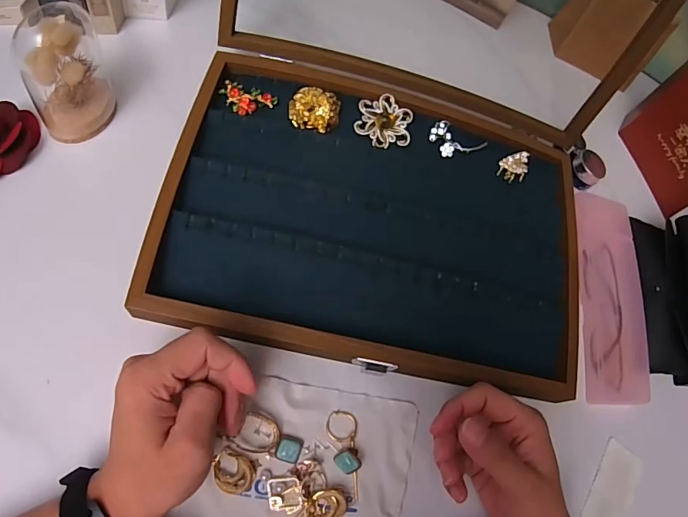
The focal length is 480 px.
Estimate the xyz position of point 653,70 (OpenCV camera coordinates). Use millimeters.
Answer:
(502, -326, 613)

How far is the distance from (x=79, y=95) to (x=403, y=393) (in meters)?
0.360

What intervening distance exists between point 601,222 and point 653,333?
0.404 feet

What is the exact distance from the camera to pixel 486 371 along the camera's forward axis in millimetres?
340

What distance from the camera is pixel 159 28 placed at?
0.431m

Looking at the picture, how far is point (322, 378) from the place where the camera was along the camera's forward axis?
1.107 ft

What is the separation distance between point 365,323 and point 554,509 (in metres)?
0.187

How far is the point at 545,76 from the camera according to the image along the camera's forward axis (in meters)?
0.533

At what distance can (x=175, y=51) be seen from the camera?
0.430 meters

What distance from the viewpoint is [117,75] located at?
401 millimetres

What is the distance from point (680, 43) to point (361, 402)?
702mm

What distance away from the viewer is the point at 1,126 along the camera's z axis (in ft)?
1.059

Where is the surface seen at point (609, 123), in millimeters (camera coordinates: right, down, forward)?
(348, -189, 542)

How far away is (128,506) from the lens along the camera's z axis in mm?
216

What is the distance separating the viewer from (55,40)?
279mm

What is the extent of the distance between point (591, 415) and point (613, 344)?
68mm

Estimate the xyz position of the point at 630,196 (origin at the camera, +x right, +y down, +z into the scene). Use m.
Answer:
(0.343, -0.087, 0.495)
